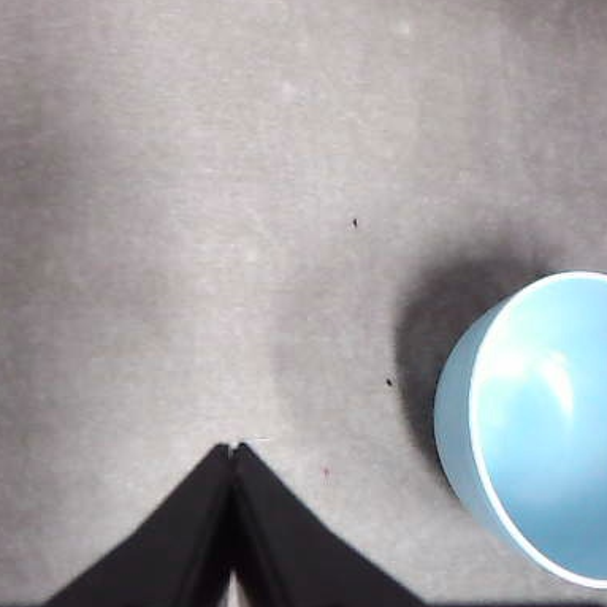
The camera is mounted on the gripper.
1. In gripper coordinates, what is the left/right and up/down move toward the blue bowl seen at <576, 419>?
Right 158 millimetres, down 86 millimetres.
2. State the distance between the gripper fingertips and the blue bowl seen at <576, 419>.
253 millimetres.
